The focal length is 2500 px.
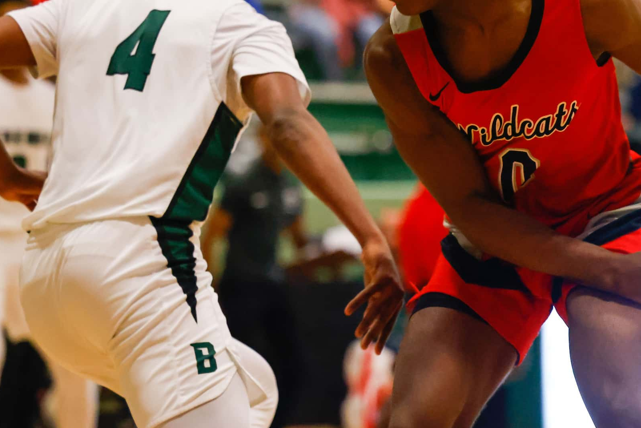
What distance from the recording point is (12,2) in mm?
11984

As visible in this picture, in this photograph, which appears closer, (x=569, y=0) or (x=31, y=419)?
(x=569, y=0)

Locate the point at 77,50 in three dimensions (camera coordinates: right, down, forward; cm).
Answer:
(-63, -42, 646)

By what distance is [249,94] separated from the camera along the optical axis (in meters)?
6.25

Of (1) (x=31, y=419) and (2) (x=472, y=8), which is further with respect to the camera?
(1) (x=31, y=419)

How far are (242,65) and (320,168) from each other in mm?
569

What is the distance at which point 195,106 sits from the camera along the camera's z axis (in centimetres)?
630

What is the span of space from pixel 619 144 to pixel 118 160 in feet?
4.21

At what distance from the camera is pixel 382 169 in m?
22.5

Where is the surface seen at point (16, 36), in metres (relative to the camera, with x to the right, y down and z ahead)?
(-0.78, -0.46, 6.45)

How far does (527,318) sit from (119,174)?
3.65 feet

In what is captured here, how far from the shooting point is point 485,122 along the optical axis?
6.08 m

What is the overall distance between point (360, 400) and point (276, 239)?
174cm

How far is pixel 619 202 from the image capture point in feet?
20.9

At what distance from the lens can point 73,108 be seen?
637 centimetres

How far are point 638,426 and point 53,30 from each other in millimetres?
2038

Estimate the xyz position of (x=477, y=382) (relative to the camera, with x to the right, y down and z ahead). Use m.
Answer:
(0.38, 0.41, 6.12)

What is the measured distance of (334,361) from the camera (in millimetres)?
16879

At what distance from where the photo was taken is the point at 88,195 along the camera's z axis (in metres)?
6.16

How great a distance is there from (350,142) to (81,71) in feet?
51.5
